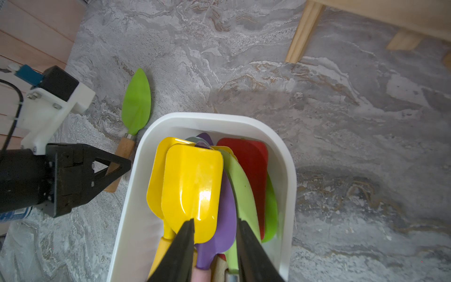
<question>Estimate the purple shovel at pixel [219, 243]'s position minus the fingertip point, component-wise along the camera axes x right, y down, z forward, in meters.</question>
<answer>(0.002, 0.032, 0.039)</answer>
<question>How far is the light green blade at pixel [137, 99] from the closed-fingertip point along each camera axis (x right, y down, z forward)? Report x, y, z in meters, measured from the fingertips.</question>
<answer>(-0.142, -0.117, 0.187)</answer>
